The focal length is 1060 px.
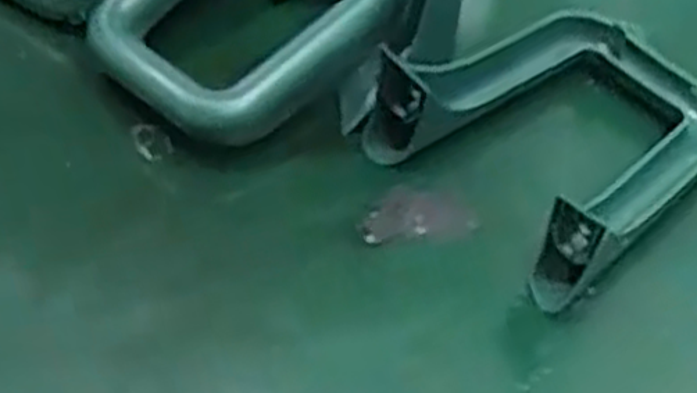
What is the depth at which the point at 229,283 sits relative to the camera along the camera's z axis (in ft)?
1.442

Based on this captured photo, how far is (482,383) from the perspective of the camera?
1.417 ft

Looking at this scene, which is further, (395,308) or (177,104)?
(177,104)

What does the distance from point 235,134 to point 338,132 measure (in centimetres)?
5.4

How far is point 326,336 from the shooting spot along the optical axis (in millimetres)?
431

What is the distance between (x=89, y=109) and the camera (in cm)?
50.4

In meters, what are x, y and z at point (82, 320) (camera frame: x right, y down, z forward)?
(-0.107, 0.050, 0.424)

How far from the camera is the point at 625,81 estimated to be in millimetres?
545

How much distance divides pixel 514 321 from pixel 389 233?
0.066 meters

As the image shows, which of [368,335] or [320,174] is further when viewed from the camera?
[320,174]

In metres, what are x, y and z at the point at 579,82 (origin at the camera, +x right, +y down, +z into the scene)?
(0.117, -0.058, 0.542)

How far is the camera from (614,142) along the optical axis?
1.686 ft

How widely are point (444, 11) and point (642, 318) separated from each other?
0.163 meters

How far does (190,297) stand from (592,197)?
7.25 inches

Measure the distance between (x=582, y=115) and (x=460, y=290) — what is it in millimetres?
127

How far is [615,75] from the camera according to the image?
21.48 inches

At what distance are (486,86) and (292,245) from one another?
13.7cm

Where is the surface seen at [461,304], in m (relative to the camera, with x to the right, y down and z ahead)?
(0.048, 0.046, 0.454)

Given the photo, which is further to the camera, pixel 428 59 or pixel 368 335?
pixel 428 59

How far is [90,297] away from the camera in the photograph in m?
0.432

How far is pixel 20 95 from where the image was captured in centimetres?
50.5
